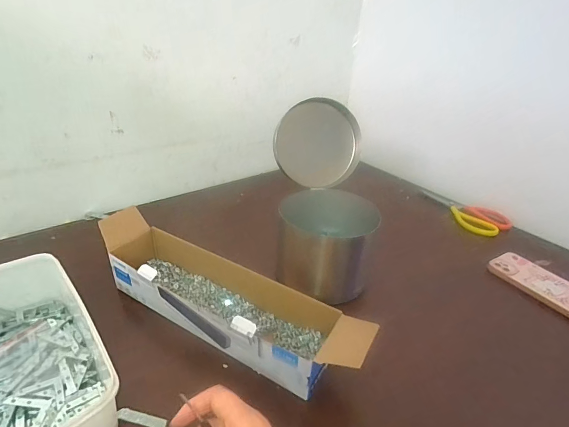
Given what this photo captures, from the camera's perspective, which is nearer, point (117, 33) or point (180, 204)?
point (117, 33)

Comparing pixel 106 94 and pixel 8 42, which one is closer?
pixel 8 42

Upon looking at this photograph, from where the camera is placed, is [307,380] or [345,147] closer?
[307,380]

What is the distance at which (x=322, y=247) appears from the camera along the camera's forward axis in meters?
0.50

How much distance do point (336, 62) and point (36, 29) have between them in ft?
2.35

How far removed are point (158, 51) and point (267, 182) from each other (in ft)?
1.14

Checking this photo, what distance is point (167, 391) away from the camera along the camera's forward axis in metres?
0.57

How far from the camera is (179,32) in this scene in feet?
2.15

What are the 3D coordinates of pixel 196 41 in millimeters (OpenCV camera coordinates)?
(-176, -343, 680)

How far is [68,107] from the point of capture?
1.999 ft

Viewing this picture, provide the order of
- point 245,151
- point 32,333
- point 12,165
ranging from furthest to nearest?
1. point 245,151
2. point 12,165
3. point 32,333

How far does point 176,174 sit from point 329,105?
40.6 cm

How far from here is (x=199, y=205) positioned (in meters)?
0.80

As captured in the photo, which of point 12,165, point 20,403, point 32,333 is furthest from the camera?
point 12,165

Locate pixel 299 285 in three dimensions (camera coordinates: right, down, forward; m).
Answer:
(0.023, 0.112, 0.540)

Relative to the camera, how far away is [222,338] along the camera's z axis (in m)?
0.43

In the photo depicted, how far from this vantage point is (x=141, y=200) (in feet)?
2.51

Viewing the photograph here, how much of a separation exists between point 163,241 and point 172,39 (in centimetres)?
39.4

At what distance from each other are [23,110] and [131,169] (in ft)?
0.69

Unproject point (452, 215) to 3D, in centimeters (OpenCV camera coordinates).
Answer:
(37.1, 0.5, 77.4)

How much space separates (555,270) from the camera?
63.5 centimetres

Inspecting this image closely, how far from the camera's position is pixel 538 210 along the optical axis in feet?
2.46

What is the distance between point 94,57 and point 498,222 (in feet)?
2.81
